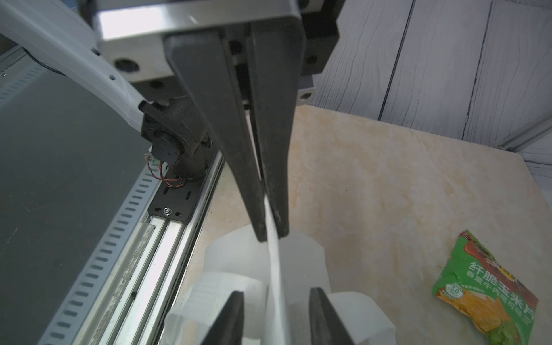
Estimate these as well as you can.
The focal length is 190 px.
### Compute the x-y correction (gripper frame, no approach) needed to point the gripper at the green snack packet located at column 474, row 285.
30.1 cm to the right, 16.9 cm down

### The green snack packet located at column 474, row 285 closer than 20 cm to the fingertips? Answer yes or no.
no

